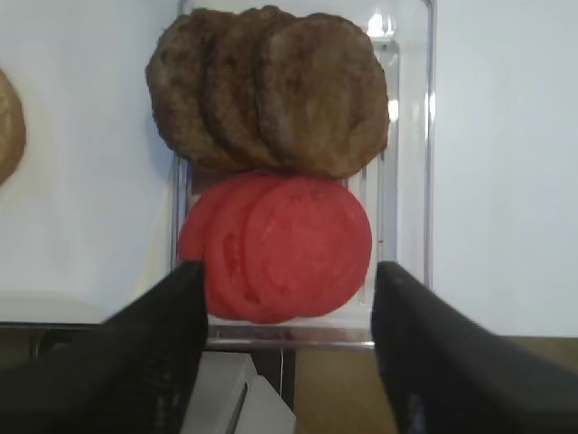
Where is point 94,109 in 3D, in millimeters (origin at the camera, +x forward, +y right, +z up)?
(270, -120, 57)

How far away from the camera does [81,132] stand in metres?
0.270

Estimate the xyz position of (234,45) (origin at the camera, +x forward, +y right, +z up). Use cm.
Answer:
(20.8, -2.7, 7.4)

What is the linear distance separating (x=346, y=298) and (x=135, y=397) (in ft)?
0.633

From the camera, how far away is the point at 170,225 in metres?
0.269

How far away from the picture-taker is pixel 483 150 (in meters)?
0.273

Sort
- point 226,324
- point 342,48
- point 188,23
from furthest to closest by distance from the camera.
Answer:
point 226,324 → point 342,48 → point 188,23

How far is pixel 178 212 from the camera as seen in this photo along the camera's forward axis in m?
0.269

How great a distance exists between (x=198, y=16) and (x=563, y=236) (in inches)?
9.64

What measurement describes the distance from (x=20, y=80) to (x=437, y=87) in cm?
25.5

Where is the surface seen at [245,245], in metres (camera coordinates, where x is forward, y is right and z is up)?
(0.225, -0.024, -0.021)

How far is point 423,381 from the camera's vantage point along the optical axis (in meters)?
0.083

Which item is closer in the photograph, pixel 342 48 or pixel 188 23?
pixel 188 23

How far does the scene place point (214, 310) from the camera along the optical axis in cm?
23.1

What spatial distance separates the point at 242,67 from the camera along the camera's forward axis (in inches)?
8.32

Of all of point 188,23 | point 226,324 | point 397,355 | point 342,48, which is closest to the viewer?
point 397,355

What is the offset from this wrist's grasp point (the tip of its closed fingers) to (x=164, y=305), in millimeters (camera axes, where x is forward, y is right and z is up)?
(-32, -26, 4)

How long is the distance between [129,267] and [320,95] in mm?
153

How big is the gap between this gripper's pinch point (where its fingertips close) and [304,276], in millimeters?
119

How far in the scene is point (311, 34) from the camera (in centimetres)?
21.6

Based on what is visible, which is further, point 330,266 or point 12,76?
point 12,76

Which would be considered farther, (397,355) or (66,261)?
(66,261)

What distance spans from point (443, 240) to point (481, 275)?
31mm

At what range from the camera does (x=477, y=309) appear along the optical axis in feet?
0.888

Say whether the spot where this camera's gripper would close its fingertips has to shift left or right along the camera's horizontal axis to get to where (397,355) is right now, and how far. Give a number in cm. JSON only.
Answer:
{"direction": "right", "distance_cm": 2.4}

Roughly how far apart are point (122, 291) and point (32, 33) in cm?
16.6

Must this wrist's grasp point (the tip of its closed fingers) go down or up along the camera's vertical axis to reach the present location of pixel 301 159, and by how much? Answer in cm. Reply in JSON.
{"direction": "up", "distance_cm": 4.7}
